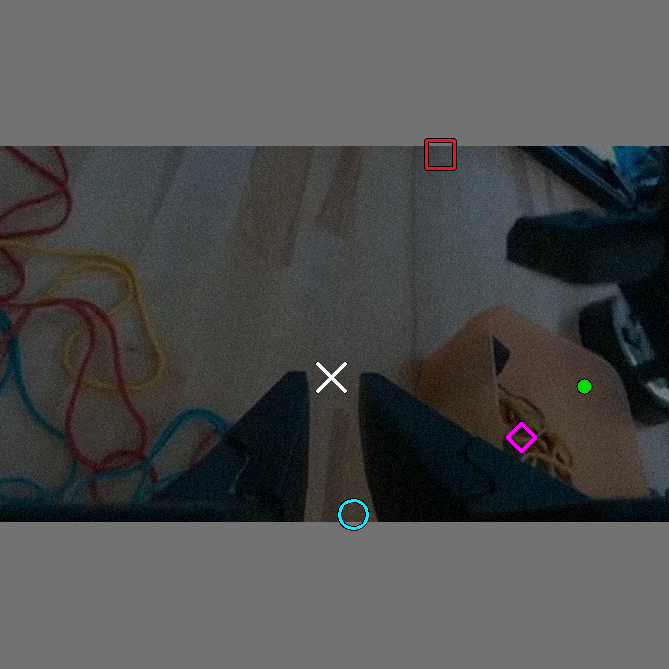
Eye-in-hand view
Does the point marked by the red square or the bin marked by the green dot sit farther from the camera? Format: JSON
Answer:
{"estimate": "point marked by the red square"}
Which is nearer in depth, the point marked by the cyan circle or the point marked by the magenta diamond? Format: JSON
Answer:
{"estimate": "point marked by the cyan circle"}
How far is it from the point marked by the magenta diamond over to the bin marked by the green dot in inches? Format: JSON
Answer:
{"estimate_in": 3.3}
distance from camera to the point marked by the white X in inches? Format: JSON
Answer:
{"estimate_in": 12.1}
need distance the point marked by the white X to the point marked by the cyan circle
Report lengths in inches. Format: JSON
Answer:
{"estimate_in": 3.0}
